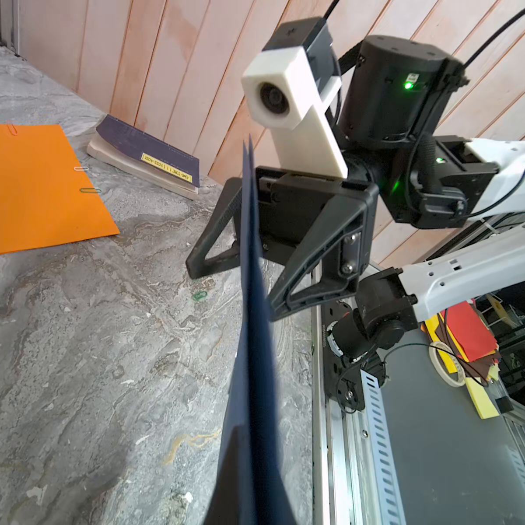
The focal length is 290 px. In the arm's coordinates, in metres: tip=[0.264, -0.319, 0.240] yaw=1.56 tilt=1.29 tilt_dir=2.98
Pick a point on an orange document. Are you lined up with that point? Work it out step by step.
Orange document: at (18, 183)
Spot straight below the gripper: (122, 524)
Gap right in the image ≈ -0.218 m
Gap up in the image ≈ 0.304 m
Image right, in the arm's axes = (cos(yaw), sin(yaw)) = (cos(1.56), sin(1.56)) = (0.011, 1.000)
Image up, in the arm's axes = (-sin(yaw), cos(yaw)) = (-1.000, 0.011)
Move = gap right × image right + gap up × image up = -0.218 × (0.011, 1.000) + 0.304 × (-1.000, 0.011) = (-0.306, -0.215) m
Goal = tip + move = (0.264, -0.319) + (-0.306, -0.215) = (-0.042, -0.534) m
Distance to move = √((-0.306)² + (-0.215)²) = 0.374 m
Lined up (within 0.02 m)? 0.374 ≥ 0.02, so no
